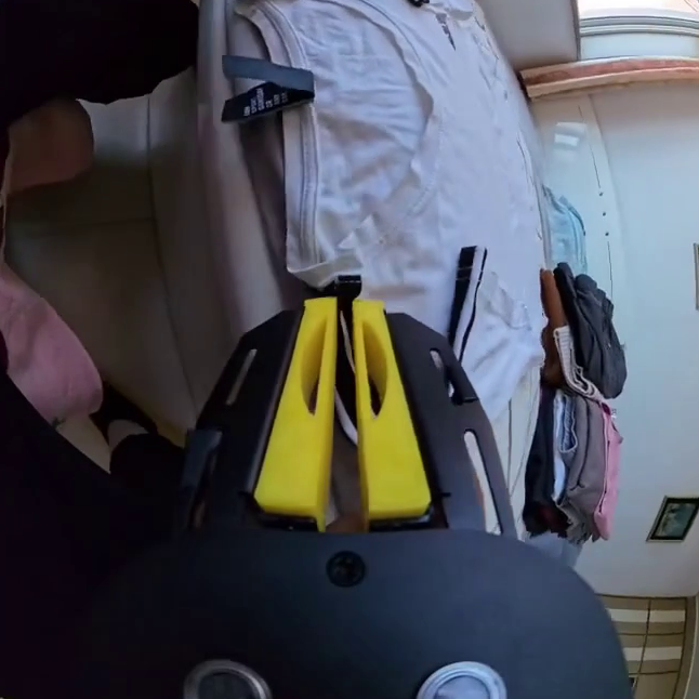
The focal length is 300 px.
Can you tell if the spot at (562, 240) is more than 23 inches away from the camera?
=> yep
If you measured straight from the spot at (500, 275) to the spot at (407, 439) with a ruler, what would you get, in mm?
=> Best guess: 211 millimetres.
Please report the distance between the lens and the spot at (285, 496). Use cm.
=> I'd estimate 6.2 centimetres.
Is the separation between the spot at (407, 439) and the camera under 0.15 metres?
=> yep
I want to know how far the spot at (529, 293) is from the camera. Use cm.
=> 37.8 centimetres, roughly.
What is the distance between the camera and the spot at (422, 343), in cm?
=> I'd estimate 9.7 centimetres.
